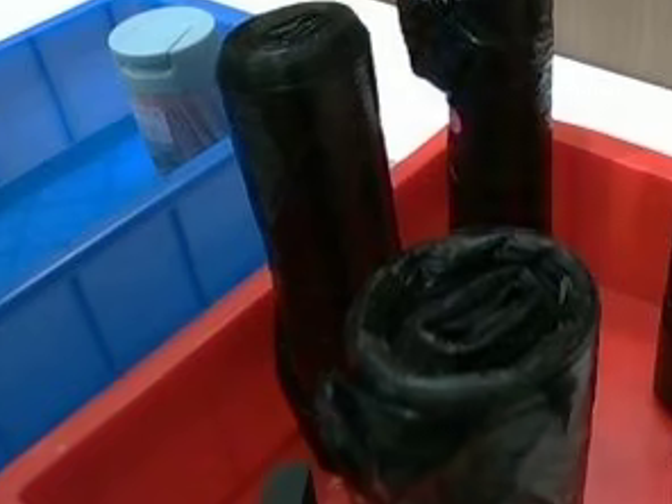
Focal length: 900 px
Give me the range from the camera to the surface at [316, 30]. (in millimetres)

233 millimetres.

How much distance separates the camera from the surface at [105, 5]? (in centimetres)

48.9 centimetres.

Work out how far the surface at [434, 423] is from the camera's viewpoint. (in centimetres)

14.2 centimetres.

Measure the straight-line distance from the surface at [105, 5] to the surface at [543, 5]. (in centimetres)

28.1 centimetres.

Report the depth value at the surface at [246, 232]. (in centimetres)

39.6 centimetres.

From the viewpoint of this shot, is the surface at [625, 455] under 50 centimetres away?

Yes.

